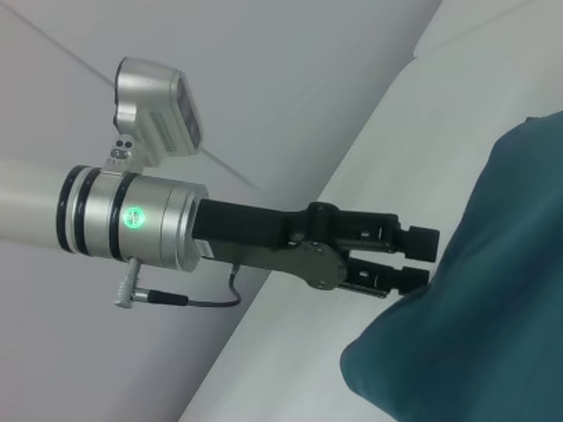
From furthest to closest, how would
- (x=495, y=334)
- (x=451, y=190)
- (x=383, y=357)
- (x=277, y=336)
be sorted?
1. (x=277, y=336)
2. (x=451, y=190)
3. (x=383, y=357)
4. (x=495, y=334)

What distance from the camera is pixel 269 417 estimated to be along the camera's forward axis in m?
0.640

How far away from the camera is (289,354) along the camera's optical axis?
2.246 feet

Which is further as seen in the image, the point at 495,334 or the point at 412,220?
the point at 412,220

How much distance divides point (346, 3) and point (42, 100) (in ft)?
1.172

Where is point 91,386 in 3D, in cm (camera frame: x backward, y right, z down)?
(-85.6, -19.3, 18.0)

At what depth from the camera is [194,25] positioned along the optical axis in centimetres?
92.2

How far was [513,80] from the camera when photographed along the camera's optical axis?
0.636 metres

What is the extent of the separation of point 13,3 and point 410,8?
0.442 meters

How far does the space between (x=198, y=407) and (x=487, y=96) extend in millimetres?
403

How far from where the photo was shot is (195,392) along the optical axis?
89.1 centimetres

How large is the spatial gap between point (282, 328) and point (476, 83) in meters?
0.269

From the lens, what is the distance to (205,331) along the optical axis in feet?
2.977

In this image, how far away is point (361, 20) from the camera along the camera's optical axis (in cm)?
97.7

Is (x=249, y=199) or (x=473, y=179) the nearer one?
(x=473, y=179)

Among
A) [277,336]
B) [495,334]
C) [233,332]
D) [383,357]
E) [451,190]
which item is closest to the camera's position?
[495,334]

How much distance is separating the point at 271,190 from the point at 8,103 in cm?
29.1

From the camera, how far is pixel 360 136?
91.0cm

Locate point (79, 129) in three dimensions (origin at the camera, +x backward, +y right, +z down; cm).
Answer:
(-88.4, -21.1, -8.5)

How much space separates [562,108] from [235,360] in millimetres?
404

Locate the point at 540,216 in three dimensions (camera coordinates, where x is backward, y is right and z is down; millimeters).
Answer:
(-462, 143, 3)

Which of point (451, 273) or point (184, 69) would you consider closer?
point (451, 273)

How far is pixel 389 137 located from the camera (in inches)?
32.25
